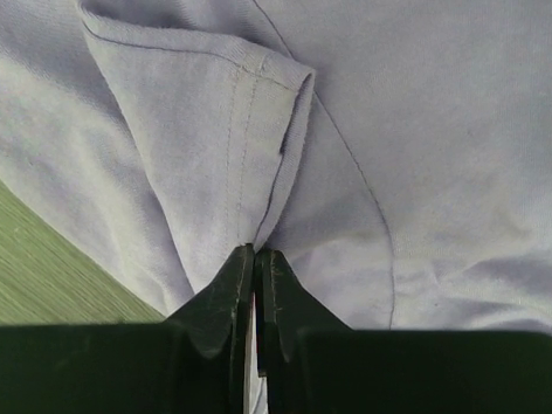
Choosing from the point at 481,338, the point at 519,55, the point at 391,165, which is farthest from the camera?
the point at 391,165

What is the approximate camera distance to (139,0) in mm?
130

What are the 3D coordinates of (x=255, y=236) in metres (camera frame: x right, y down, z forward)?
(-0.008, 0.011, 0.172)

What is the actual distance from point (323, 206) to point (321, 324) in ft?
0.29

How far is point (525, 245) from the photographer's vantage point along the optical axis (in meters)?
0.19

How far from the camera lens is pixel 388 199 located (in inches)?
6.76

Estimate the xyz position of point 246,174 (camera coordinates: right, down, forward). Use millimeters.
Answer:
(-10, -11, 159)

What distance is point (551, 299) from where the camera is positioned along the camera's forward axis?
0.20m

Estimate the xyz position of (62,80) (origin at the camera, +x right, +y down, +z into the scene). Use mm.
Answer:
(-68, -40, 143)

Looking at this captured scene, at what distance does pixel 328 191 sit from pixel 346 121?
0.03 m

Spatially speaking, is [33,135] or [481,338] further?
[33,135]

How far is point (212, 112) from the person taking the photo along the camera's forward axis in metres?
0.15

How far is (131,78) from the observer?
0.14m

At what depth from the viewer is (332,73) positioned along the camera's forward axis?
14.7 cm

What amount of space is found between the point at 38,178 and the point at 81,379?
15.4 centimetres

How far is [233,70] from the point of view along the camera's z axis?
0.14 meters

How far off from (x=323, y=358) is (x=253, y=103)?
0.11 metres

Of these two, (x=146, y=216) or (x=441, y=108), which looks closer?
(x=441, y=108)

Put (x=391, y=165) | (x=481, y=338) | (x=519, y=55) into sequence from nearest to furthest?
(x=481, y=338) < (x=519, y=55) < (x=391, y=165)

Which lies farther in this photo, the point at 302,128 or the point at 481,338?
the point at 302,128

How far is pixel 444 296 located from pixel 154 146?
141mm

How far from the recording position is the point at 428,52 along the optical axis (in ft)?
0.47

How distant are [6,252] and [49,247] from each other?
20 mm
